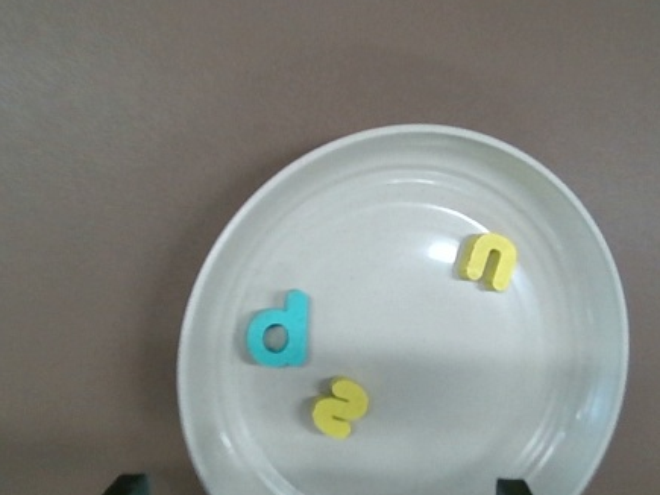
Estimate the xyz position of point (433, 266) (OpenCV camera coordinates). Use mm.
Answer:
(46, 9, 261)

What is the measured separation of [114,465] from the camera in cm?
24.2

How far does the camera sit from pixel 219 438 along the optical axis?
9.20 inches

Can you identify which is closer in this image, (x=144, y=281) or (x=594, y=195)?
(x=144, y=281)

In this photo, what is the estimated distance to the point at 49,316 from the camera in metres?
0.237

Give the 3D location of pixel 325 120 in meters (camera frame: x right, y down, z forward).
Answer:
(-0.002, -0.054, 0.257)

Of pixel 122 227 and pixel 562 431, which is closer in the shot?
pixel 122 227

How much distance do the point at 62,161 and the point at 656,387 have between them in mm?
299

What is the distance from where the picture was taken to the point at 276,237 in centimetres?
24.0

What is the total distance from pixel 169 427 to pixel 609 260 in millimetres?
205

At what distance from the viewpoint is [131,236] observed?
242mm

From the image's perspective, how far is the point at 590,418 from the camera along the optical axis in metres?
0.264

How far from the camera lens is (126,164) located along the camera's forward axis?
0.793 ft

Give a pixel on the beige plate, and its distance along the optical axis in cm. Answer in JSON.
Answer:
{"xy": [559, 412], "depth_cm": 26.9}

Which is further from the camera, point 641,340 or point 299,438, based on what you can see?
point 641,340

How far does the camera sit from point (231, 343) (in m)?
0.238

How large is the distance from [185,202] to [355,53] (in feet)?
0.319

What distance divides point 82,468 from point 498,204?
0.208 m
